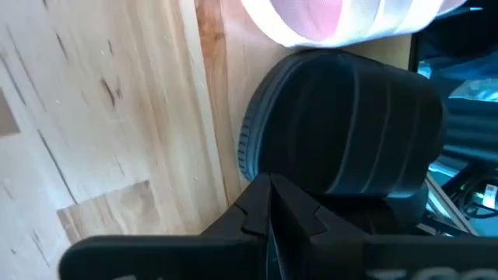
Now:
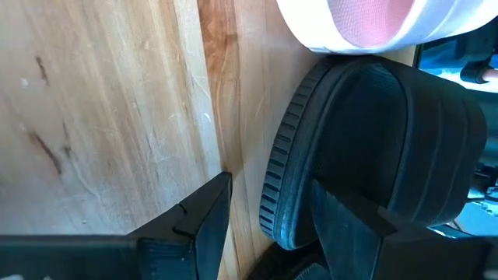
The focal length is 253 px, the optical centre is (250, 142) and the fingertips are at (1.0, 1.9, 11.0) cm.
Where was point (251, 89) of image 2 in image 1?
[236, 71]
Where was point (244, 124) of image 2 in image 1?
[230, 93]
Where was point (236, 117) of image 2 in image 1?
[224, 88]
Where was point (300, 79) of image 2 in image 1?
[273, 65]
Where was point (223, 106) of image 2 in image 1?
[214, 80]
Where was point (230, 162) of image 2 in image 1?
[219, 117]
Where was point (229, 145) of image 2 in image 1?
[219, 105]
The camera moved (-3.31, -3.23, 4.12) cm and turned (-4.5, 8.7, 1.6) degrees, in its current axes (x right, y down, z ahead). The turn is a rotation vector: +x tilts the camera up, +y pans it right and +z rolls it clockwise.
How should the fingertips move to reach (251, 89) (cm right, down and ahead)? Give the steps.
In image 1: (236, 71)
Lens distortion: small
With the camera's turn undone = (236, 71) rotated by (4.5, -8.7, -1.6) degrees = (194, 48)
Disparity in x = 194 − 251 = -57 px
Pixels from centre = 194 − 250 = -56 px
Depth = (focal length × move right − pixels from centre × move ahead) / disparity = (253 × (-3.31) − (-56) × 4.12) / (-57) = (-837.43 − (-230.72)) / (-57) = -606.71 / (-57) = 10.6 cm
Right of the camera = (x − centre x) × depth / focal length = (251 − 250) × 10.6 / 253 = 0.0 cm
Down from the camera = (y − centre y) × depth / focal length = (89 − 142) × 10.6 / 253 = -2.2 cm
Offset = (right, down, depth) − fingertips = (0.0, -2.2, 10.6) − (1.0, 1.9, 11.0) = (-1.0, -4.1, -0.4) cm
Between the fingers? no
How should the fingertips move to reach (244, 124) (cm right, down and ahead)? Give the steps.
In image 1: (230, 93)
Lens distortion: small
With the camera's turn undone = (230, 93) rotated by (4.5, -8.7, -1.6) degrees = (188, 72)
Disparity in x = 188 − 244 = -56 px
Pixels from centre = 188 − 250 = -62 px
Depth = (focal length × move right − pixels from centre × move ahead) / disparity = (253 × (-3.31) − (-62) × 4.12) / (-56) = (-837.43 − (-255.44)) / (-56) = -581.99 / (-56) = 10.4 cm
Right of the camera = (x − centre x) × depth / focal length = (244 − 250) × 10.4 / 253 = -0.2 cm
Down from the camera = (y − centre y) × depth / focal length = (124 − 142) × 10.4 / 253 = -0.7 cm
Offset = (right, down, depth) − fingertips = (-0.2, -0.7, 10.4) − (1.0, 1.9, 11.0) = (-1.2, -2.6, -0.6) cm
Between the fingers? no
